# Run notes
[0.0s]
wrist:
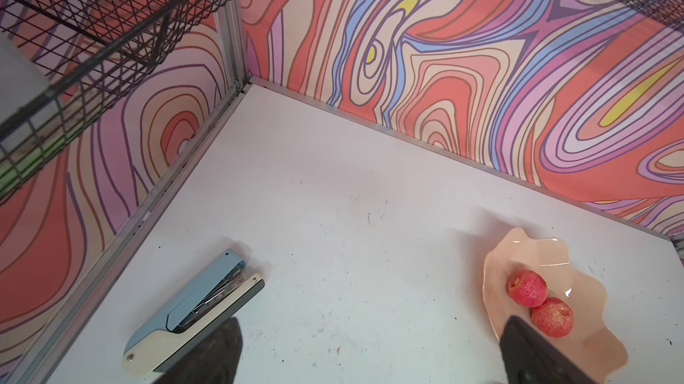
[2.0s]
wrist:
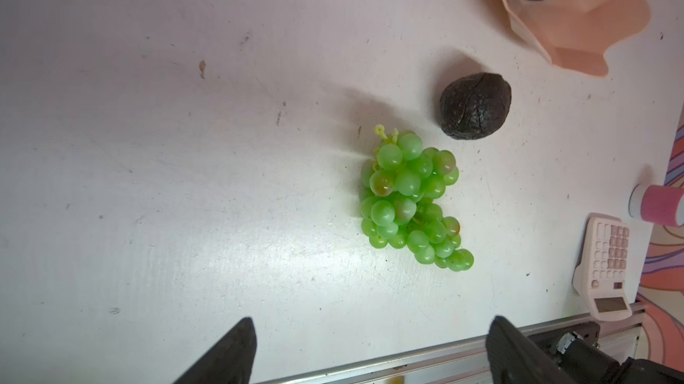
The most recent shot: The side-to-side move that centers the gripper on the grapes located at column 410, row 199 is 0.034 m to the right.
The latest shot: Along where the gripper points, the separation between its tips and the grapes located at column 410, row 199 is 0.113 m.
